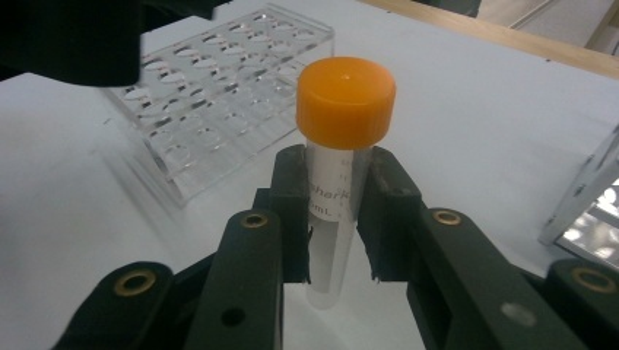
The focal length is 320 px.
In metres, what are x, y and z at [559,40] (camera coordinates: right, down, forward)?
(1.386, -0.746, 1.742)

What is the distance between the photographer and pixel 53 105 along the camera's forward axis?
0.307 meters

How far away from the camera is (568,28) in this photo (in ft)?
5.999

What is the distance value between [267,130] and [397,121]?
11.1cm

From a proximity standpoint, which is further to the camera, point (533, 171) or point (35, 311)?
point (533, 171)

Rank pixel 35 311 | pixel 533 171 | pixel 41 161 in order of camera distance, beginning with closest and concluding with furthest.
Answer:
pixel 35 311 < pixel 533 171 < pixel 41 161

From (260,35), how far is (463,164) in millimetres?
179

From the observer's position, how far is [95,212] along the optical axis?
220 mm

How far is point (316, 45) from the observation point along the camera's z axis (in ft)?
0.761

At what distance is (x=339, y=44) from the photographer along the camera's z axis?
36.7 centimetres

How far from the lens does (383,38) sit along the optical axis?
37.4 cm

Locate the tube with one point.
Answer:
(339, 181)

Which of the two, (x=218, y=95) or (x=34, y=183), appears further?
(x=34, y=183)

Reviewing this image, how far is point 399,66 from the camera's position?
13.08 inches

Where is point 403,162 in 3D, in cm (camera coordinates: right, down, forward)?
(7.1, -0.9, 23.9)

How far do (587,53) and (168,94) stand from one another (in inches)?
18.24

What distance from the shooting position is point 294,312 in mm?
169

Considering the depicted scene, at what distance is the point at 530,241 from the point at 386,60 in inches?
8.95
